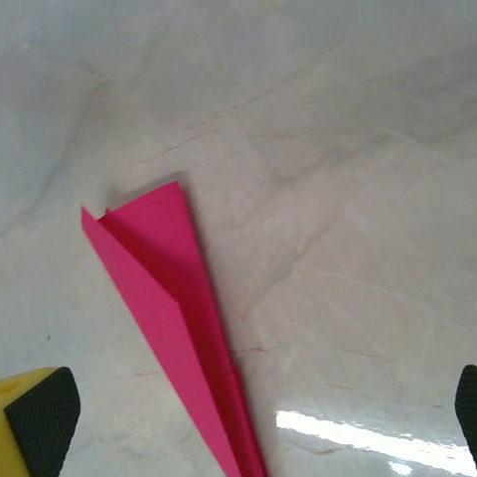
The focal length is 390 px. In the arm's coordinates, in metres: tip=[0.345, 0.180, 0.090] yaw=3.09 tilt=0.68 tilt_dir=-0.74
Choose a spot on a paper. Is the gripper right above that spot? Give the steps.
Paper: at (144, 240)
Spot straight below the gripper: (368, 317)
Offset right in the image ≈ -0.117 m
Offset up in the image ≈ 0.030 m
Image right, in the arm's axes = (cos(yaw), sin(yaw)) = (cos(3.09), sin(3.09)) = (-0.999, 0.052)
Image up, in the arm's axes = (-sin(yaw), cos(yaw)) = (-0.052, -0.999)
Move = offset right × image right + offset up × image up = -0.117 × (-0.999, 0.052) + 0.030 × (-0.052, -0.999) = (0.115, -0.036) m
New position = tip + move = (0.345, 0.180) + (0.115, -0.036) = (0.460, 0.144) m
Length of the move = √(0.115² + (-0.036)²) = 0.121 m
Lined up (within 0.02 m)? 0.121 ≥ 0.02, so no
